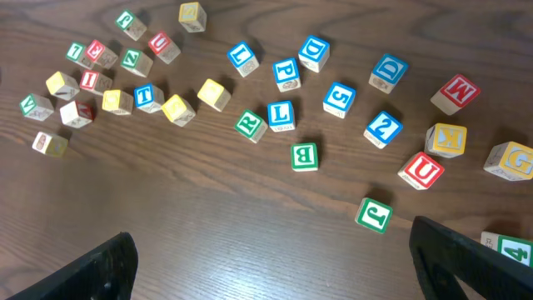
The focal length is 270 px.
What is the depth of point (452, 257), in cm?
7.3
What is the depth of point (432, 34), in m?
0.344
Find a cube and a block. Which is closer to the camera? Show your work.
Cube: at (391, 67), depth ≈ 31.7 cm
Block: at (510, 159), depth ≈ 27.3 cm
Compare the depths: 27.3 < 31.7
Answer: block
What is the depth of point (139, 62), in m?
0.411
